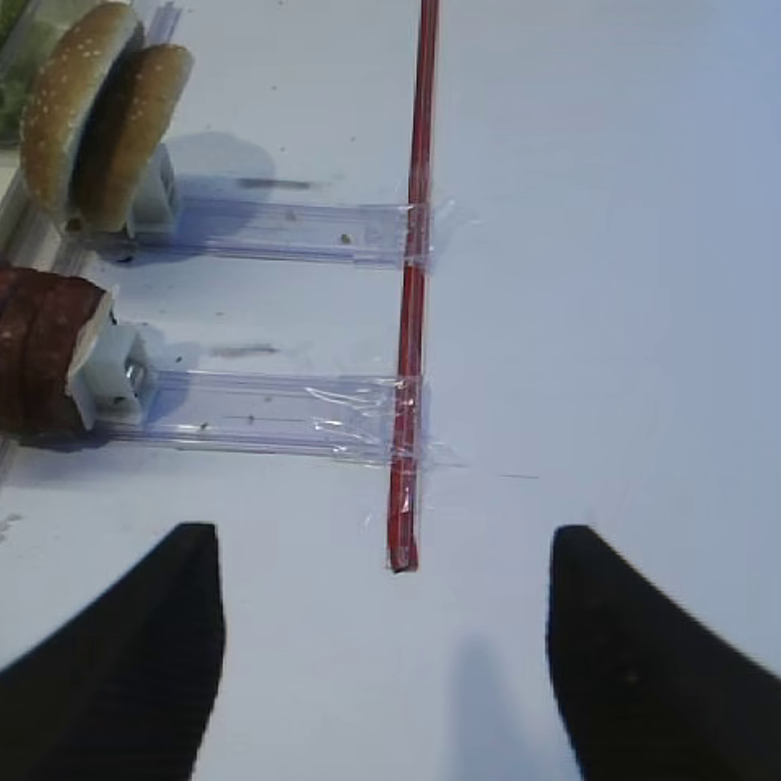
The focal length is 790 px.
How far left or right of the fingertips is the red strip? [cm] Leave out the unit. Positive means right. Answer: 0.7
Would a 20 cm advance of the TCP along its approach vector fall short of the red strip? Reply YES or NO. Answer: NO
